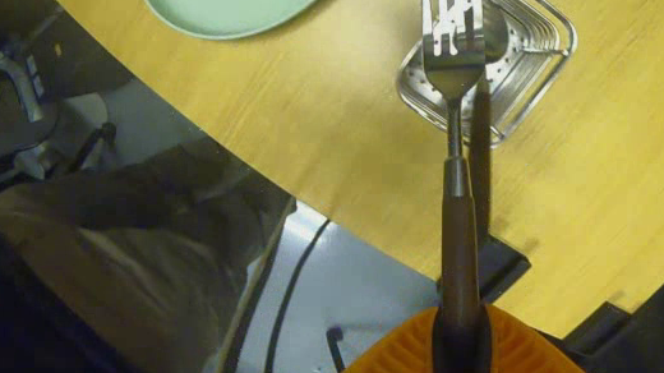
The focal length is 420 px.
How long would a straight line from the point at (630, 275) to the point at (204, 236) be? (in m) 0.531 m
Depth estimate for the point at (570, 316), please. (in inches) 13.7 in
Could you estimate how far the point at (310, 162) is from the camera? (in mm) 351 mm
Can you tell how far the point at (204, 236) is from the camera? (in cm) 58.1 cm
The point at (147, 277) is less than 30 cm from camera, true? no
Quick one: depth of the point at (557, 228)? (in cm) 32.4 cm
